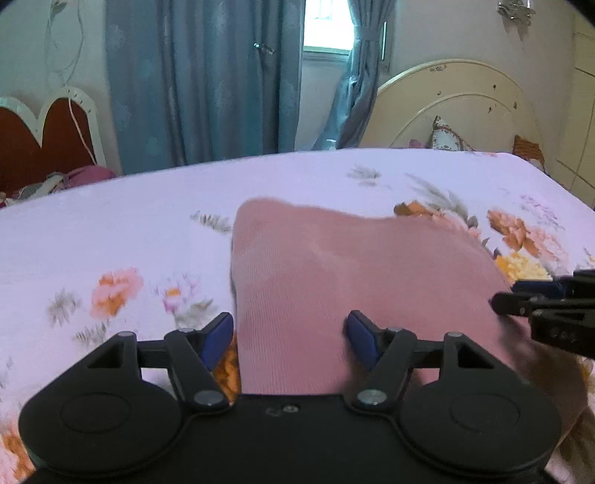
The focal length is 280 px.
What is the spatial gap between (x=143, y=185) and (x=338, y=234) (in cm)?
31.0

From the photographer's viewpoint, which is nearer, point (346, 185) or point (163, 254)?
point (163, 254)

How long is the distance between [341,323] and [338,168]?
306 mm

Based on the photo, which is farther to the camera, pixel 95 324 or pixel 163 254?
pixel 163 254

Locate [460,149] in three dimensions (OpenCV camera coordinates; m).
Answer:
(0.867, -0.516, 1.148)

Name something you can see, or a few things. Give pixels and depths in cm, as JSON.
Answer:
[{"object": "floral bedsheet", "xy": [111, 231], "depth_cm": 28.7}, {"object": "pink ribbed garment", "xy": [364, 268], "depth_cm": 20.6}]

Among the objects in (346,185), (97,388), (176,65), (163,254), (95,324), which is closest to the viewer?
(97,388)

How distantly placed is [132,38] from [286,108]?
76.8 centimetres

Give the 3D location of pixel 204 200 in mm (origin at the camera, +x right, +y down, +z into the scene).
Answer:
(-109, -65, 337)

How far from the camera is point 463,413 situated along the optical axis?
0.154 feet

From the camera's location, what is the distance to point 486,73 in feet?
3.448

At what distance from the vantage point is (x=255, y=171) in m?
0.399

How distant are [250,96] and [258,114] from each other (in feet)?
0.303

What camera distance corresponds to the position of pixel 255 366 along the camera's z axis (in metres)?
0.138

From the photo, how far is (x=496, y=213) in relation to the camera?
346 mm

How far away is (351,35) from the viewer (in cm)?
99.7

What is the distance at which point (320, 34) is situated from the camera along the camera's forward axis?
988 millimetres

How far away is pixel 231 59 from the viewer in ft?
3.036
